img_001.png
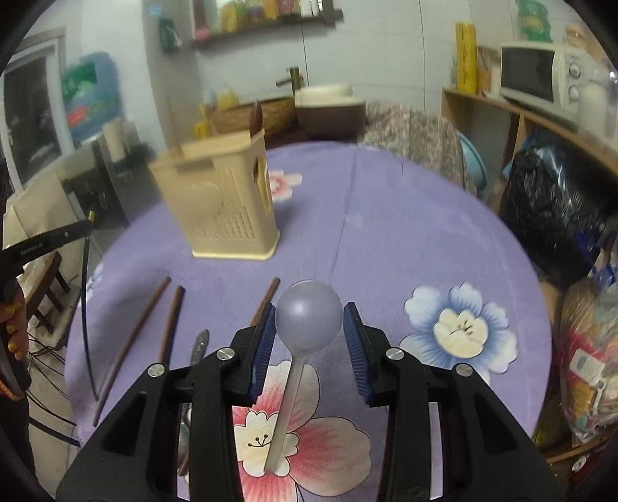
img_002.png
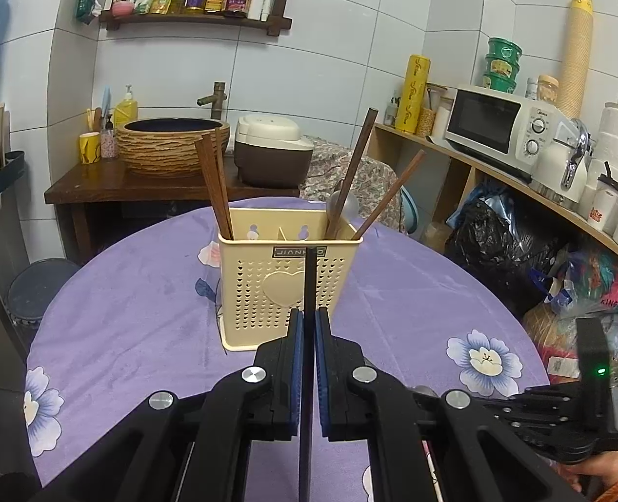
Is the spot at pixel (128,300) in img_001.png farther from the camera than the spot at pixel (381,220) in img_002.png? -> No.
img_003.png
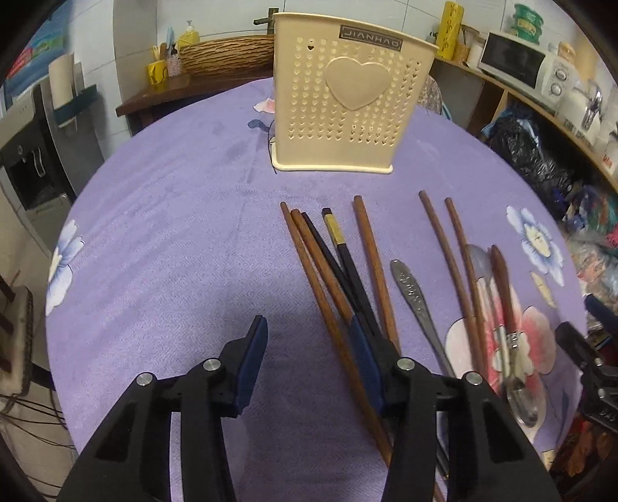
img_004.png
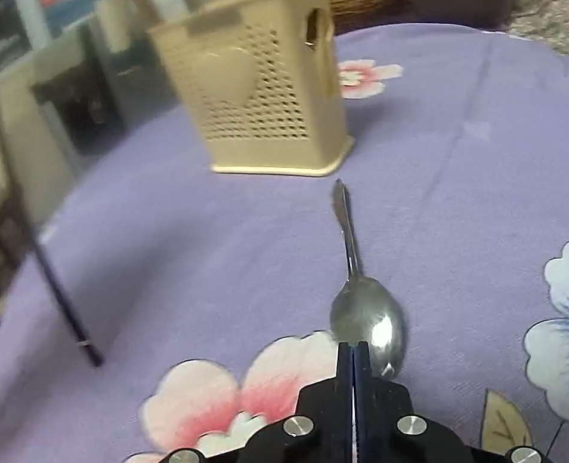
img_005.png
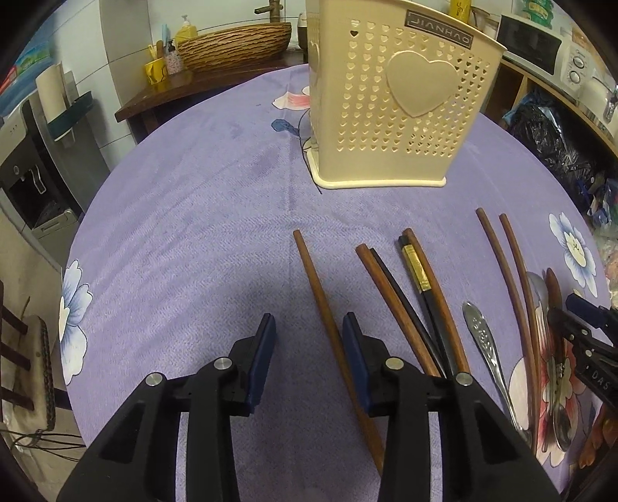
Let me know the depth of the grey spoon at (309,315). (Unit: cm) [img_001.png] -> 11.8 cm.
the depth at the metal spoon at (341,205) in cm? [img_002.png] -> 32.0 cm.
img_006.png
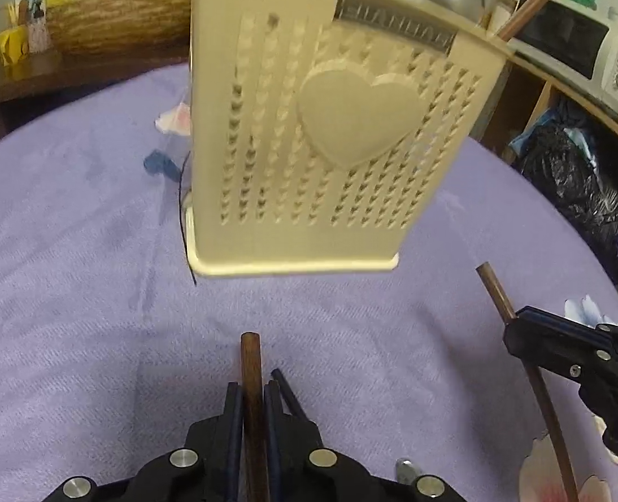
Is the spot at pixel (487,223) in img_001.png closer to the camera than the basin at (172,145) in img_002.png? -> Yes.
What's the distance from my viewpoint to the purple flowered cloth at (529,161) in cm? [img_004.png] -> 24.0 cm.
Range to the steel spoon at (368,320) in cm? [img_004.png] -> 17.7 cm.
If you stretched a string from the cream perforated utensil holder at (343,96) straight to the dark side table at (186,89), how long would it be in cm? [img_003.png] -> 65.0 cm.
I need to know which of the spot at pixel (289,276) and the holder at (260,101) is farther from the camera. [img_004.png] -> The holder at (260,101).
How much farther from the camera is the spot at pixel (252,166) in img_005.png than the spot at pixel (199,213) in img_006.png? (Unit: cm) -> 4.3 cm.
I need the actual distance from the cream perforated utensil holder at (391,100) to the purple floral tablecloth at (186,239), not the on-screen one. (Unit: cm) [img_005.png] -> 17.2 cm.
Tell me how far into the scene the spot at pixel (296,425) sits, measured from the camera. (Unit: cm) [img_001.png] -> 15.8 cm.
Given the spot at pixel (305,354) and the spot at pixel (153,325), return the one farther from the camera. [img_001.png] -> The spot at pixel (153,325).
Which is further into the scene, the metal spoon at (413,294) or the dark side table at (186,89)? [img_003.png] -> The dark side table.
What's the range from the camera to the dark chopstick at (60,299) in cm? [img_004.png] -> 21.0 cm.
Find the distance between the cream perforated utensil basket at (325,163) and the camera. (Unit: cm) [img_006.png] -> 15.1 cm.
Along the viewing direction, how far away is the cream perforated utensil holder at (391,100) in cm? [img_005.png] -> 12.3 cm.
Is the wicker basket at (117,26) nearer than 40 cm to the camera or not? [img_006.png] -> No.
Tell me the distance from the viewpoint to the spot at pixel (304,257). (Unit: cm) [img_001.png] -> 31.0 cm.
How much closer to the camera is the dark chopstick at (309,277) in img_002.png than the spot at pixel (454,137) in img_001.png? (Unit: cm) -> 51.4 cm.
